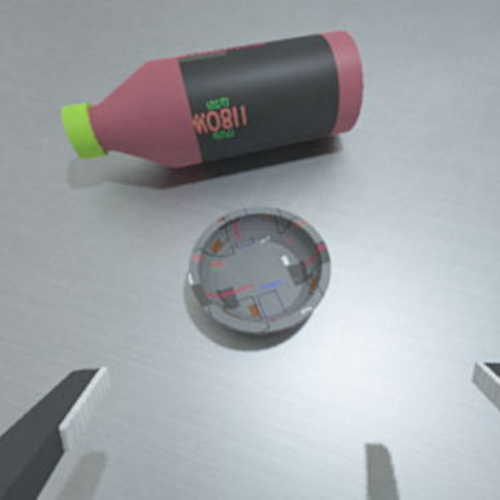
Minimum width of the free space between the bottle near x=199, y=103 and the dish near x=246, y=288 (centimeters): 4.4 centimeters
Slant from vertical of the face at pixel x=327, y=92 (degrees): 30°
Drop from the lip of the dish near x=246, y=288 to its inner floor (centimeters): 1.5 centimeters
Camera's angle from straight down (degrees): 32°
